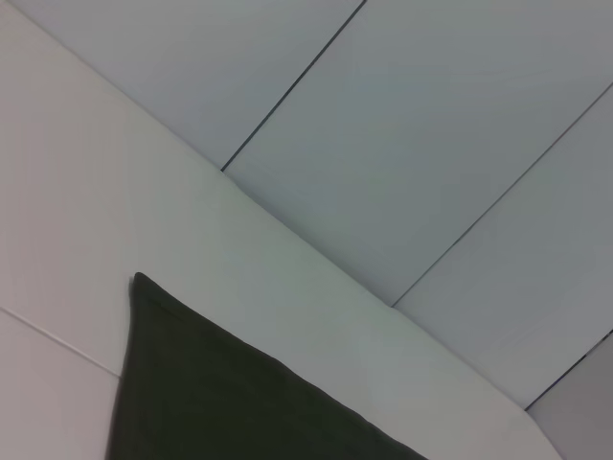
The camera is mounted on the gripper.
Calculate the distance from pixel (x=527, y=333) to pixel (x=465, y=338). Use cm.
roughly 11.6 cm
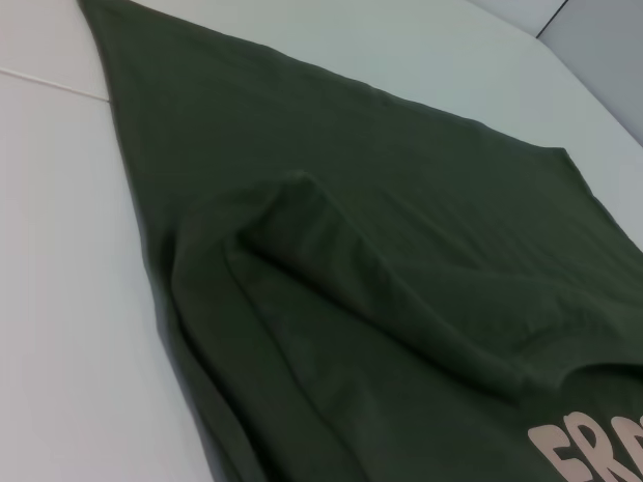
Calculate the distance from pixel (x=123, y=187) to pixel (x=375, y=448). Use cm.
roughly 16.1 cm
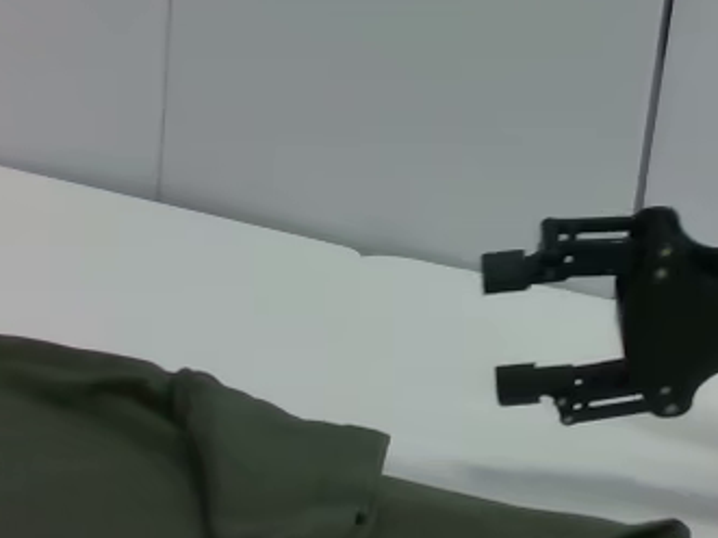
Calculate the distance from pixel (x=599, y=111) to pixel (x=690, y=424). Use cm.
roughly 26.2 cm
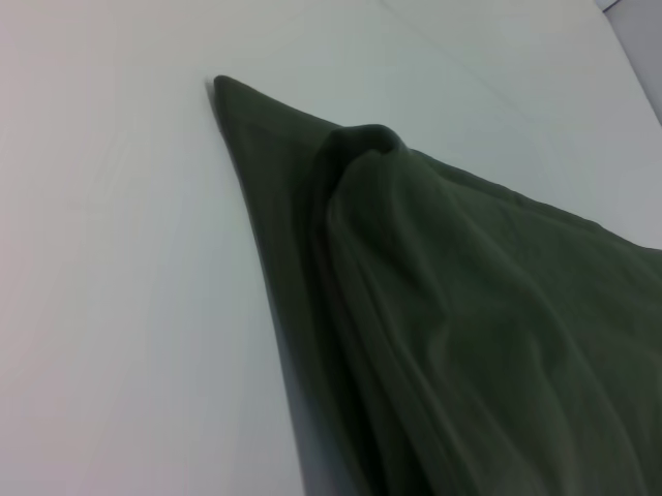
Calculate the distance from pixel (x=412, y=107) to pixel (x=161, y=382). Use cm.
roughly 26.4 cm
